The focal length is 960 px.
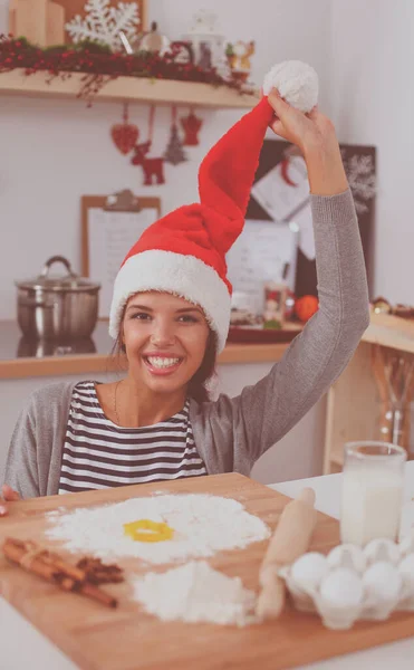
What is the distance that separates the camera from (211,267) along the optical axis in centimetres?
150

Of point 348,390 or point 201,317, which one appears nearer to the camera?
point 201,317

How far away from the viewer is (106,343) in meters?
2.78

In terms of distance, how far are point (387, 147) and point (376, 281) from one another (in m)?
0.46

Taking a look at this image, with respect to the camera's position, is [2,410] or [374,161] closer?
[2,410]

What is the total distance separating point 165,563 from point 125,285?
0.62 m

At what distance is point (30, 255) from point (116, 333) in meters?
1.61

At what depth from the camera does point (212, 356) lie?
1.56 m

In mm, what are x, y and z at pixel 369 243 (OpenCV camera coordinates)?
(573, -320, 3369)

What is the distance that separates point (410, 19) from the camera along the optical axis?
3121 millimetres

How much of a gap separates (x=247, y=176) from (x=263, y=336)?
1.40 m

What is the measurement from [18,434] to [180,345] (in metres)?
0.29

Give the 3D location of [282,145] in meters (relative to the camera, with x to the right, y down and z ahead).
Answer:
(0.26, -0.66, 3.32)

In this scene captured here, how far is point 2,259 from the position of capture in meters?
3.05

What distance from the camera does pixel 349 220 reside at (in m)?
1.31

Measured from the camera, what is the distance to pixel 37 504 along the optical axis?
111 cm

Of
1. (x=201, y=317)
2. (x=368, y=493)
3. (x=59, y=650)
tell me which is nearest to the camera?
(x=59, y=650)

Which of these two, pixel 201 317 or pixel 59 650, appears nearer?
pixel 59 650

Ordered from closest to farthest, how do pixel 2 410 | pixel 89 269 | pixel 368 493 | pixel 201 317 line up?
pixel 368 493
pixel 201 317
pixel 2 410
pixel 89 269

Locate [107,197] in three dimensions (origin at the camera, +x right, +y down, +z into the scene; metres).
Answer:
(-0.33, -0.46, 3.18)

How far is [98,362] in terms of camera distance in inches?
101

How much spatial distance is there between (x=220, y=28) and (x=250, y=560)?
2626mm

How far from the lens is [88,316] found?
2758 mm
